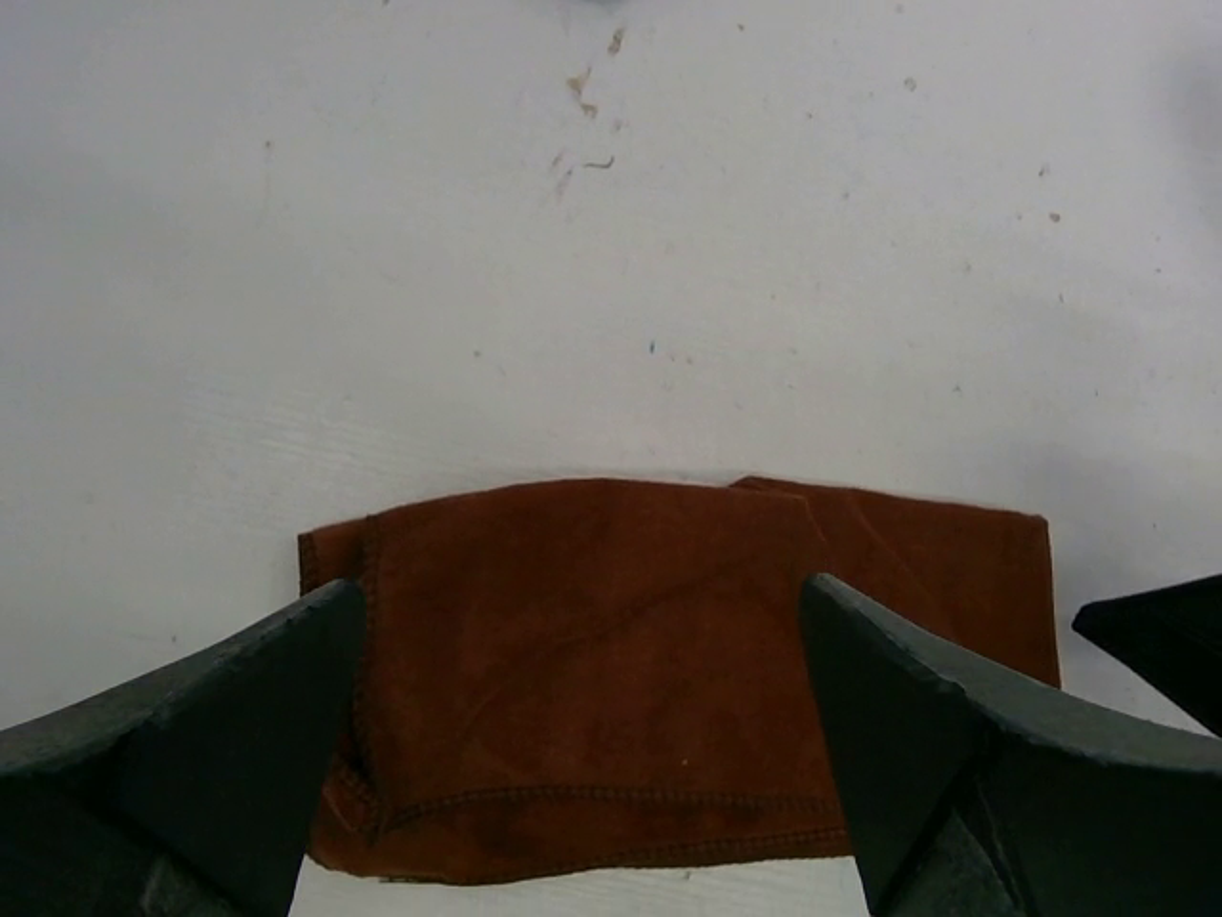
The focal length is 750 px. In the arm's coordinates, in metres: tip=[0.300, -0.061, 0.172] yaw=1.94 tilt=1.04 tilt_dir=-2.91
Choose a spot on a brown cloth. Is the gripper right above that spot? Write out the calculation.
Brown cloth: pixel (583, 698)
Going straight down, the gripper lands at: (513, 593)
Offset right in the picture ≈ 0.028 m
Offset up in the picture ≈ -0.041 m
Picture right, in the arm's axes = (cos(yaw), sin(yaw)) = (cos(1.94), sin(1.94)) = (-0.361, 0.933)
Picture up, in the arm's axes = (-sin(yaw), cos(yaw)) = (-0.933, -0.361)
Move = offset right × picture right + offset up × picture up = 0.028 × (-0.361, 0.933) + (-0.041) × (-0.933, -0.361) = (0.028, 0.041) m
Goal = tip + move = (0.300, -0.061) + (0.028, 0.041) = (0.328, -0.020) m
Length of the move = √(0.028² + 0.041²) = 0.050 m
Lined up (within 0.02 m)? 0.050 ≥ 0.02, so no
